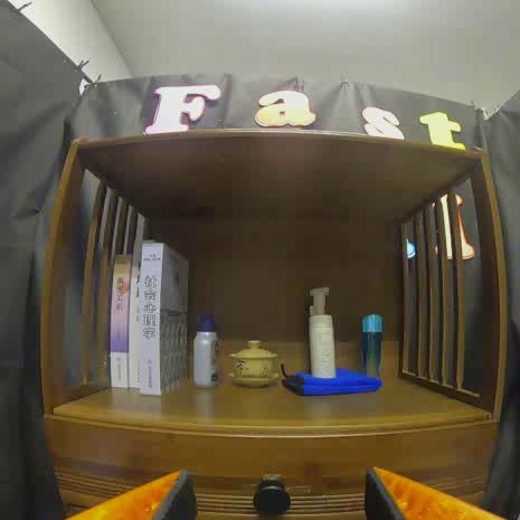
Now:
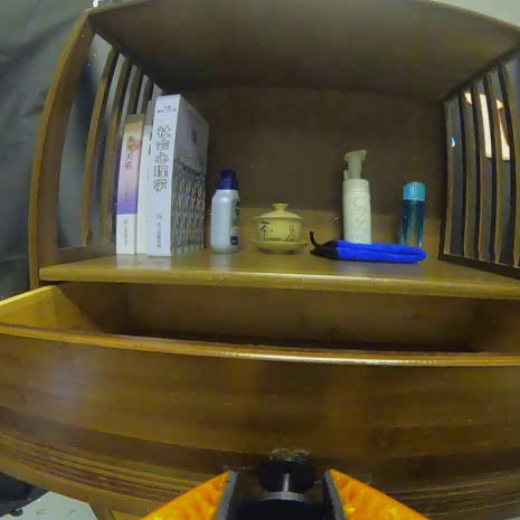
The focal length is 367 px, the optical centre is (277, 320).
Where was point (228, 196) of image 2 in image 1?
[208, 338]
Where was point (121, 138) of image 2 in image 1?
[111, 277]
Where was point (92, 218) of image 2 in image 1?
[90, 355]
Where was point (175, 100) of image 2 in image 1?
[159, 248]
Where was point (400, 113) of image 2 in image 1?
[361, 239]
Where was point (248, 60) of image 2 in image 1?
[223, 198]
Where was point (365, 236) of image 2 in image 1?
[329, 368]
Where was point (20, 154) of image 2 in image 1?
[12, 260]
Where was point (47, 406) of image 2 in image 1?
out of view
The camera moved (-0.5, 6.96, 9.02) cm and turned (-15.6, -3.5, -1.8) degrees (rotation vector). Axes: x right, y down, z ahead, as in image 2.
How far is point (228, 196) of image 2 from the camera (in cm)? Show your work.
In image 1: (208, 338)
Lens distortion: too large to triangulate
Estimated depth ≈ 49.4 cm
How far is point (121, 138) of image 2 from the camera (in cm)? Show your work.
In image 1: (111, 277)
Lens distortion: too large to triangulate
Estimated depth ≈ 43.4 cm
